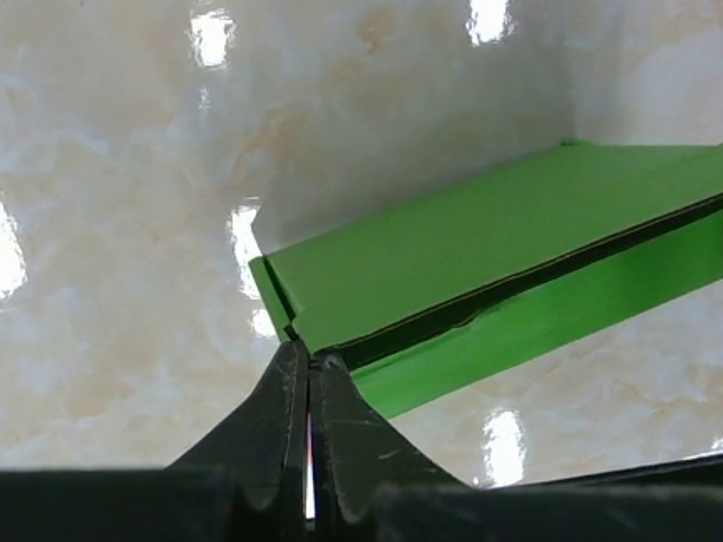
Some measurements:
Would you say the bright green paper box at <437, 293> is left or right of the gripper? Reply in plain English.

My answer: right.

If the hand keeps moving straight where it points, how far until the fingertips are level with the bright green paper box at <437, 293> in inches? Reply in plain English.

0.5 inches ahead.

